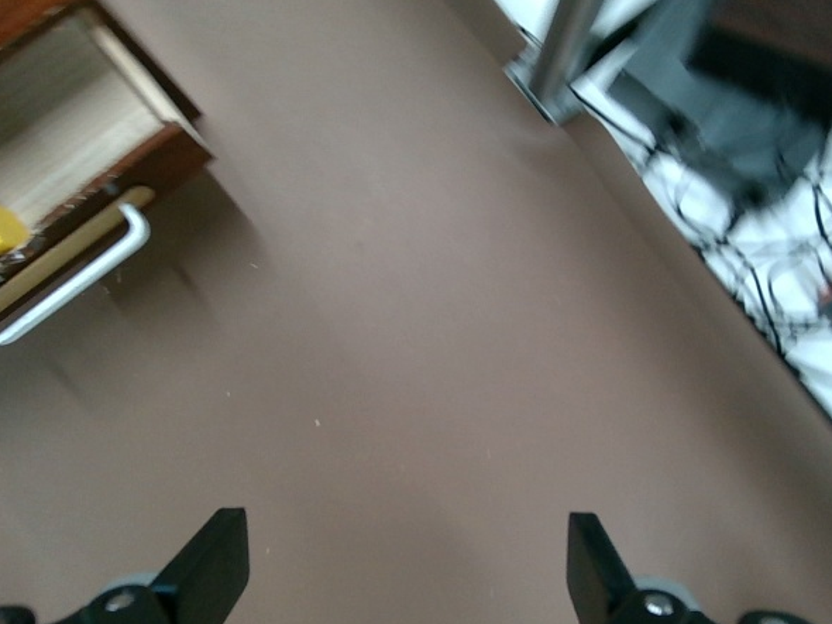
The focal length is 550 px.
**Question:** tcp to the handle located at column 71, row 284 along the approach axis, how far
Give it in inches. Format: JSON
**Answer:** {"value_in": 10.7}

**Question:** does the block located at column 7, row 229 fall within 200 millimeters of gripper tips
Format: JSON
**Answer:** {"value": false}

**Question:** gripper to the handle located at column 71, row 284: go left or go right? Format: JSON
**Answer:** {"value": "left"}

